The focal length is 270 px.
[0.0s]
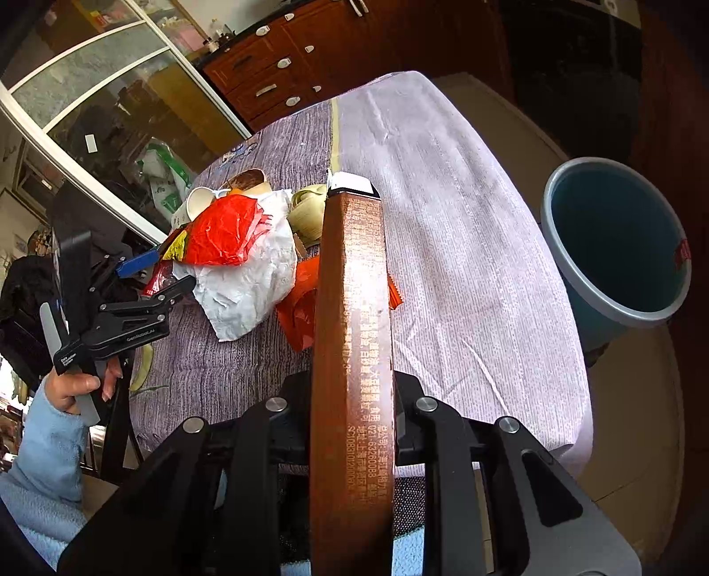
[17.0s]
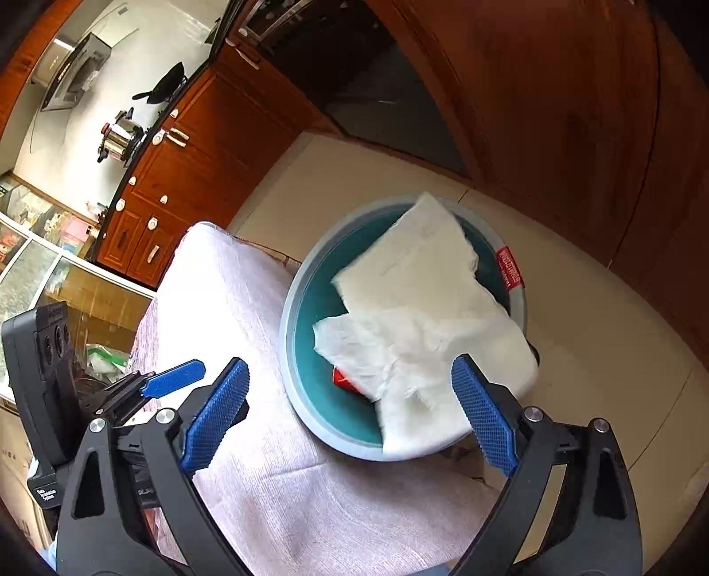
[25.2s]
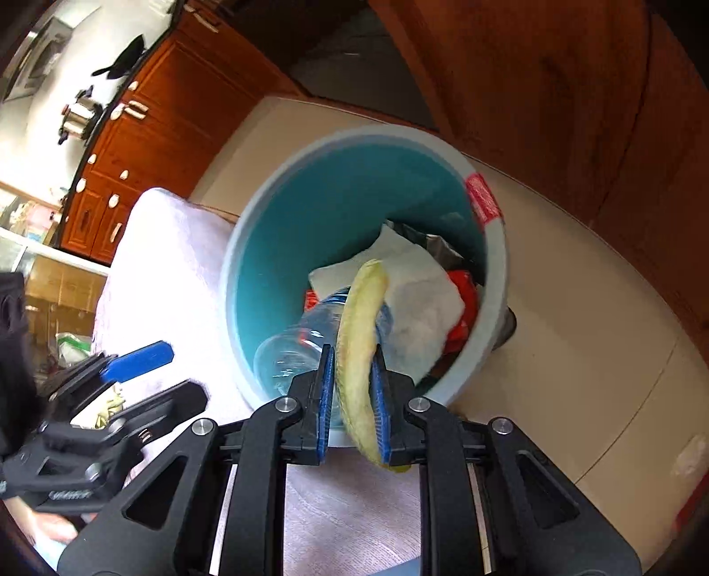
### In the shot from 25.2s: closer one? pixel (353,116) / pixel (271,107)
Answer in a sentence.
It's pixel (353,116).

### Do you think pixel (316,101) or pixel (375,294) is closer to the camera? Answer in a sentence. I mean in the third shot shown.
That's pixel (375,294).

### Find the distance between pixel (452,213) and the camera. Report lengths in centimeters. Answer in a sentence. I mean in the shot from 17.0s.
I'd estimate 20.4cm.

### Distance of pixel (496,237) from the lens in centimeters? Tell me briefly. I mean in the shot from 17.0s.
17.7cm, roughly.

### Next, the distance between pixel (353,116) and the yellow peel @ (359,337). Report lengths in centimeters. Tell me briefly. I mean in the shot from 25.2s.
roughly 90.7cm

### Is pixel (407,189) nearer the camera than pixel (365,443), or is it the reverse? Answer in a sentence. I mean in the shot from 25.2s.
Pixel (365,443) is nearer the lens.

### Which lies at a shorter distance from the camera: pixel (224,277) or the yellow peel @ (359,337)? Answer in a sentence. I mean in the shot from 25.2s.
I'd say the yellow peel @ (359,337).

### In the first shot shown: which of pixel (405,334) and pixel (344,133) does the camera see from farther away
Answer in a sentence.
Pixel (344,133) is further away.

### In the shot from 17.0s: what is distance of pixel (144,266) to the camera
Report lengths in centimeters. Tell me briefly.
About 123.3cm.

